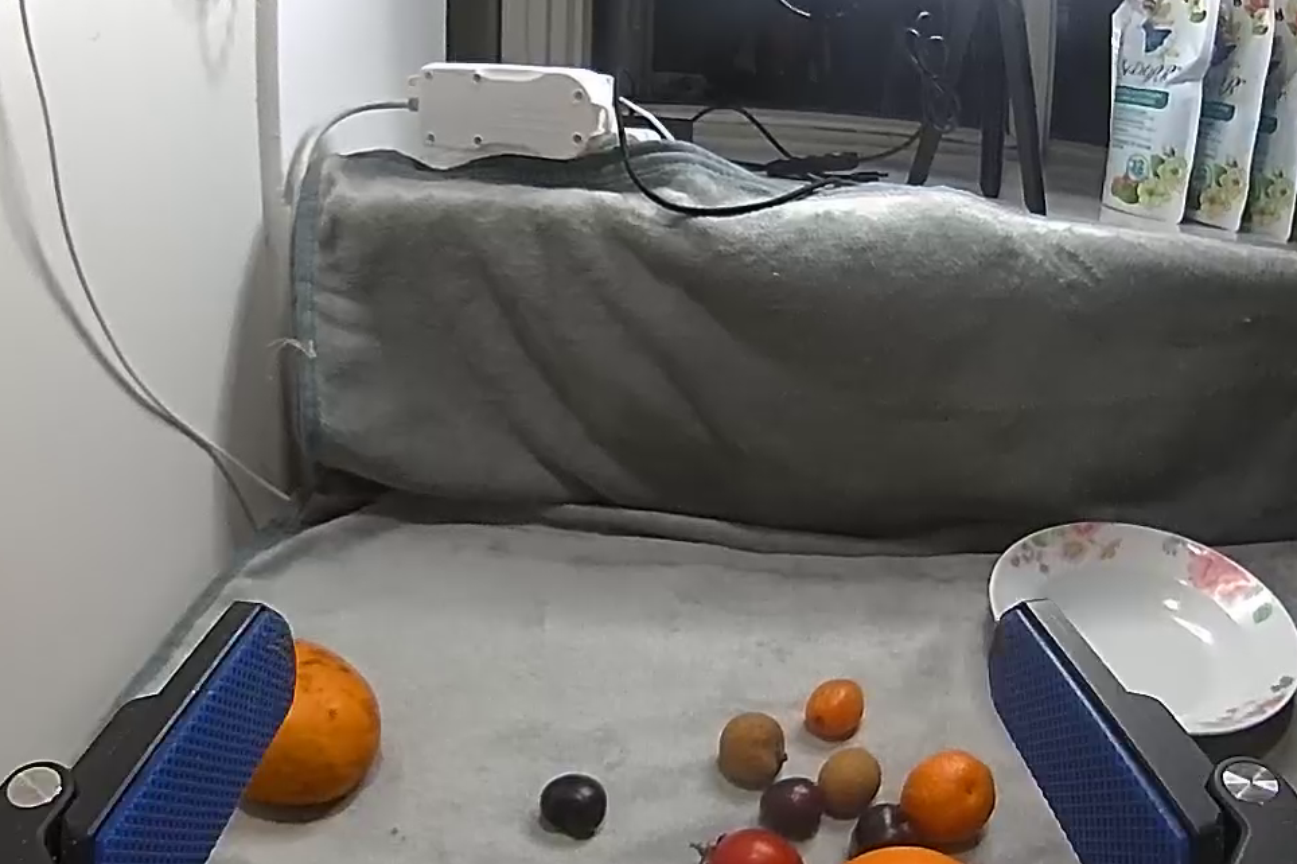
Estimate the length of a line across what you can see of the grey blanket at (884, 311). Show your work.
Physical size ≈ 19.8 cm
Edge pixels: (865, 533), (896, 188)
Size in the image = √((896 − 865)² + (533 − 188)²) = 346 px
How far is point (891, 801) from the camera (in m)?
0.289
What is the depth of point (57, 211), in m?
0.281
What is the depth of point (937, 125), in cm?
51.4
